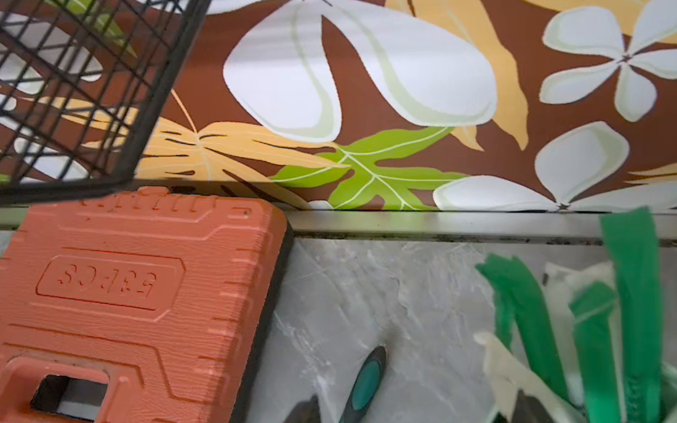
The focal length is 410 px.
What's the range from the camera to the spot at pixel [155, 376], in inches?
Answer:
13.1in
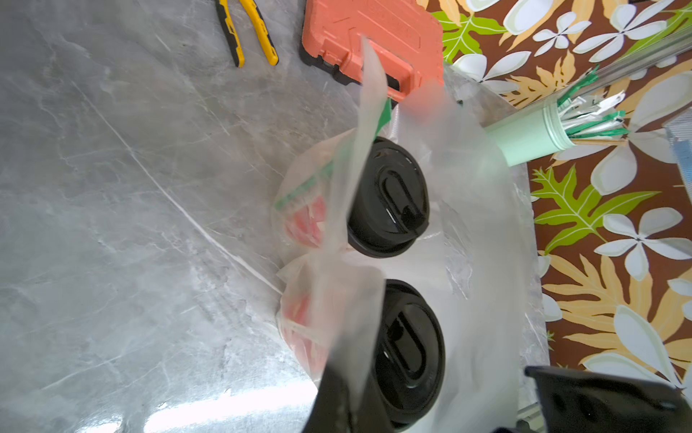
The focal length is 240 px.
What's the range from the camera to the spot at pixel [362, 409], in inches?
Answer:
2.4in
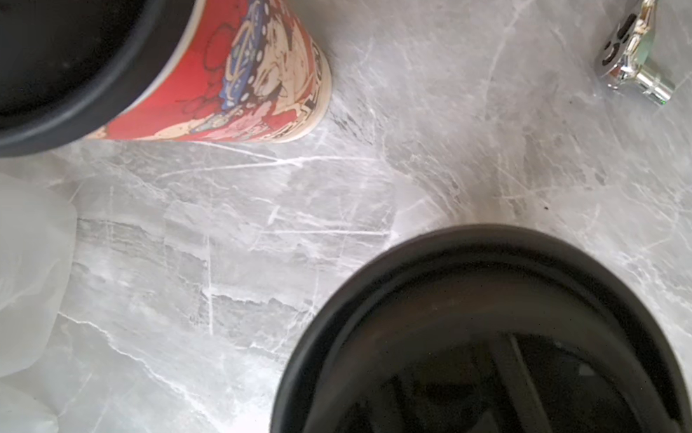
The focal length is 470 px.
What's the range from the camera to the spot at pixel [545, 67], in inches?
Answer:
9.5in
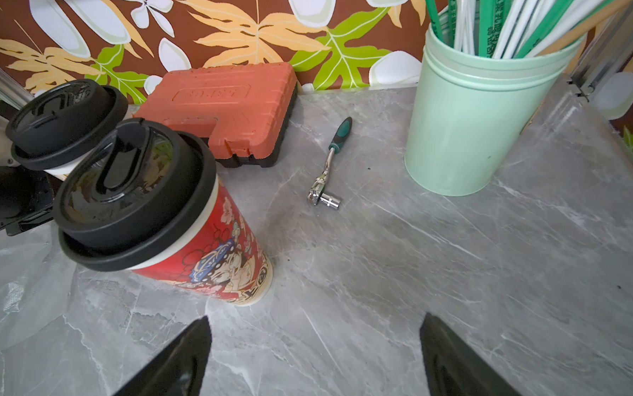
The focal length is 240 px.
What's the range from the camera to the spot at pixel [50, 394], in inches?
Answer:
9.5in
